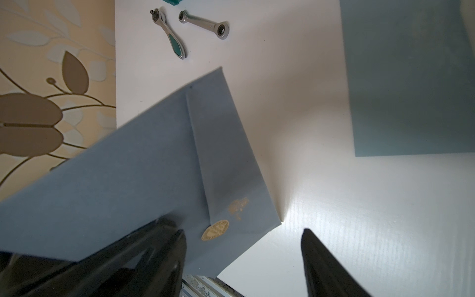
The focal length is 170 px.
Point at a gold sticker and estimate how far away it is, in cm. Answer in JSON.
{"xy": [215, 230], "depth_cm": 15.2}
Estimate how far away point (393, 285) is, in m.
0.169
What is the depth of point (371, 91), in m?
0.174
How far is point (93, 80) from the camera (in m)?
0.543
